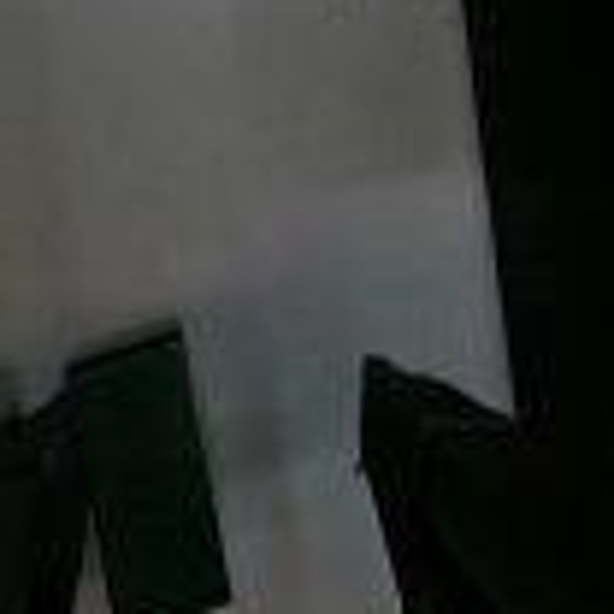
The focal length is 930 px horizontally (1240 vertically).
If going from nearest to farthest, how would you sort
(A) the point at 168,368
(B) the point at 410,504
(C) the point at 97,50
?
(B) the point at 410,504, (A) the point at 168,368, (C) the point at 97,50

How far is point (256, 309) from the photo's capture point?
188 millimetres

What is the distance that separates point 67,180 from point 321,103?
2.07 inches

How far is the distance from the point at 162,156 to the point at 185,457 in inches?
2.02

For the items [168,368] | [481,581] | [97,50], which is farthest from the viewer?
[97,50]

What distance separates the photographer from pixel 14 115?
18.0 centimetres

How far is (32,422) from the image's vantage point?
0.122m

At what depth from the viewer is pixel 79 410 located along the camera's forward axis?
13.8 cm

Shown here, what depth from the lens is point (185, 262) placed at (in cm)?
18.6

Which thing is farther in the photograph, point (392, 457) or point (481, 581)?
point (392, 457)

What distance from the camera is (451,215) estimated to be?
0.193 m

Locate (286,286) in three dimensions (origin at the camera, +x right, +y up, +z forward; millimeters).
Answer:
(-5, 3, 189)

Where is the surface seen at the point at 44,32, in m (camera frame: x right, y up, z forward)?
(-0.053, 0.041, 0.180)

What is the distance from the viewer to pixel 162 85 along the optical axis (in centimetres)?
18.4

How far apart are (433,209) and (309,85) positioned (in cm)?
3.1

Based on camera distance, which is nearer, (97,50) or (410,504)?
(410,504)

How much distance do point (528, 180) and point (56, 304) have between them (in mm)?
98

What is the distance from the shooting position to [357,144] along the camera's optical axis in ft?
0.623

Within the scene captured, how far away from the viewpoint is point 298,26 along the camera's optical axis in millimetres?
187

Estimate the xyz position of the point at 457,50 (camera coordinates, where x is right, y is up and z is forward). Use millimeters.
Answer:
(30, 39, 192)

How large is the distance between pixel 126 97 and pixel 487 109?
0.239 feet

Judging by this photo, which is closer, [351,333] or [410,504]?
[410,504]

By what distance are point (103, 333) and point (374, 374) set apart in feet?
0.221
